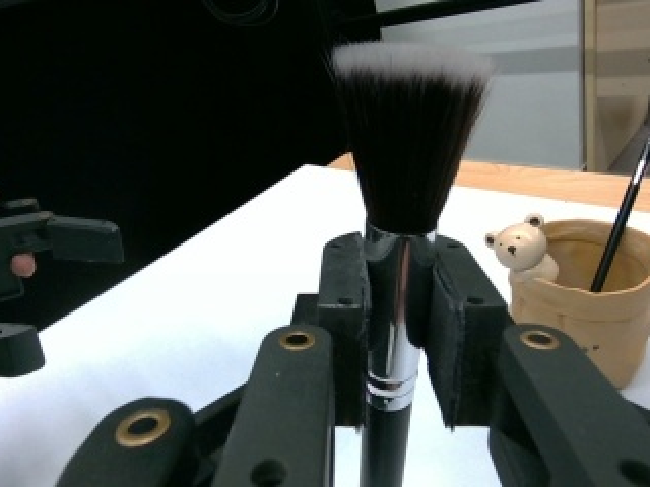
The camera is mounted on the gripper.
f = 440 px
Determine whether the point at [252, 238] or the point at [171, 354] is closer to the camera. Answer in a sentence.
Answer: The nearer to the camera, of the point at [252, 238] and the point at [171, 354], is the point at [171, 354].
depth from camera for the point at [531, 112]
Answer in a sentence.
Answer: From the look of it, the point at [531, 112] is 4.7 feet from the camera.
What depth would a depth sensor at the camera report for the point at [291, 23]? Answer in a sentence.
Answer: The camera is separated from the point at [291, 23] by 4.9 feet.
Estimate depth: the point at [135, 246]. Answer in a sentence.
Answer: The distance between the lens and the point at [135, 246] is 4.3 feet.
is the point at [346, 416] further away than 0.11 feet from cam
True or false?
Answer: True.
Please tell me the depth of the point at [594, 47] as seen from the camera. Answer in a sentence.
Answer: In this image, the depth of the point at [594, 47] is roughly 4.0 feet.
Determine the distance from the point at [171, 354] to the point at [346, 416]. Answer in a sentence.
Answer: In the real scene, the point at [171, 354] and the point at [346, 416] are separated by 1.2 feet, point to point.
